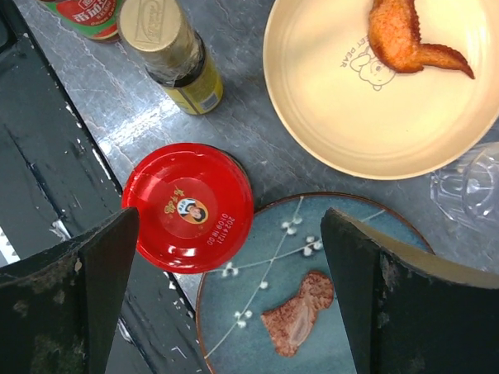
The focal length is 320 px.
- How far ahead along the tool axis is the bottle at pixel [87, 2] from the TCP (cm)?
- 15.4 cm
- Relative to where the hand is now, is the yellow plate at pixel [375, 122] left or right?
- right
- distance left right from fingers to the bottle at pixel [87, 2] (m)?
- left 0.097 m
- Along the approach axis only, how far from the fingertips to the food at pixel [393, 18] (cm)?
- 17.5 cm
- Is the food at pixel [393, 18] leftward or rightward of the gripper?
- right
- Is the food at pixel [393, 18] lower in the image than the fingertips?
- no
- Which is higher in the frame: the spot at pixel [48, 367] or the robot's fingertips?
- the robot's fingertips
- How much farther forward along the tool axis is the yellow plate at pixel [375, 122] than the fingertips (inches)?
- 5.2 in
